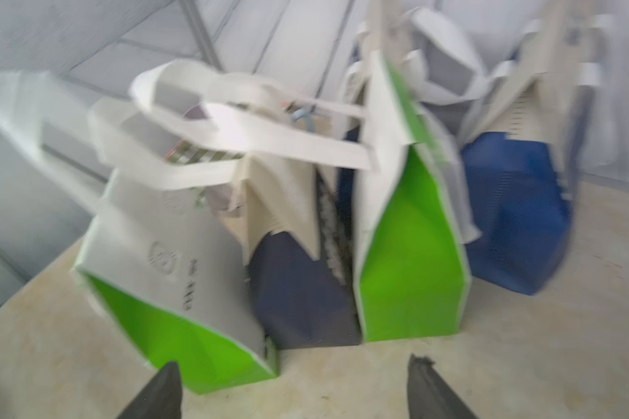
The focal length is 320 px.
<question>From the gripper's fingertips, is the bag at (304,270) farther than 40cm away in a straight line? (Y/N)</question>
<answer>N</answer>
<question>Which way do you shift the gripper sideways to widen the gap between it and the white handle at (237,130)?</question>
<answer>right</answer>
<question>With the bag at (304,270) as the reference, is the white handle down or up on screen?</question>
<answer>up</answer>
